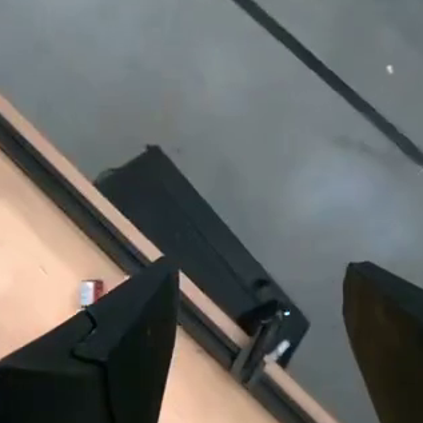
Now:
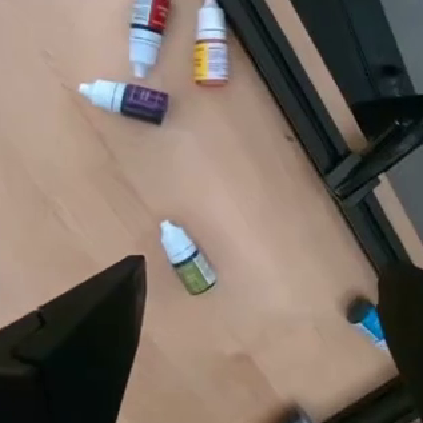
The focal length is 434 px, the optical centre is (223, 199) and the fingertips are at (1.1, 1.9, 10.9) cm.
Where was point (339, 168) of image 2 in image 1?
[238, 362]
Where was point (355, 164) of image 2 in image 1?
[247, 356]
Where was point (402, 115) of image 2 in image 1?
[264, 315]
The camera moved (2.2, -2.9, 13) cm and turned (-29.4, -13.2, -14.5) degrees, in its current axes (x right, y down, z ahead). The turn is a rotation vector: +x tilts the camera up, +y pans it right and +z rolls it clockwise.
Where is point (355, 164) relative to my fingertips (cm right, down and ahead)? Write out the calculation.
Match in image 1: (247, 356)
Lens distortion: small
With the camera's turn undone = (247, 356) rotated by (29.4, 13.2, 14.5) degrees = (336, 143)
Shift in y = 143 − 164 = -21 px
Pixels from centre = 143 − 199 = -56 px
Depth = (focal length × move down − pixels from centre × move ahead) ÷ shift = (434 × (-2.9) − (-56) × 13) ÷ (-21) = (-1258.6 − (-728)) ÷ (-21) = -530.6 ÷ (-21) = 25.3 cm
Right of the camera = (x − centre x) × depth ÷ focal length = (355 − 223) × 25.3 ÷ 434 = 7.7 cm
Down from the camera = (y − centre y) × depth ÷ focal length = (164 − 199) × 25.3 ÷ 434 = -2.0 cm
Offset = (right, down, depth) − fingertips = (7.7, -2.0, 25.3) − (1.1, 1.9, 10.9) = (6.6, -3.9, 14.4) cm
Would closing now pinch that exact spot? no
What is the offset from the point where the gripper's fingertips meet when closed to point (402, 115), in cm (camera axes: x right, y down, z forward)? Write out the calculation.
Match in image 1: (264, 315)
Lens distortion: small
With the camera's turn undone = (264, 315) rotated by (29.4, 13.2, 14.5) degrees = (366, 109)
Shift in x = 366 − 402 = -36 px
Pixels from centre = 366 − 223 = 143 px
Depth = (focal length × move right − pixels from centre × move ahead) ÷ shift = (434 × 2.2 − 143 × 13) ÷ (-36) = (954.8 − 1859) ÷ (-36) = -904.2 ÷ (-36) = 25.1 cm
Right of the camera = (x − centre x) × depth ÷ focal length = (402 − 223) × 25.1 ÷ 434 = 10.4 cm
Down from the camera = (y − centre y) × depth ÷ focal length = (115 − 199) × 25.1 ÷ 434 = -4.9 cm
Offset = (right, down, depth) − fingertips = (10.4, -4.9, 25.1) − (1.1, 1.9, 10.9) = (9.3, -6.8, 14.2) cm
Would closing now pinch that exact spot? no
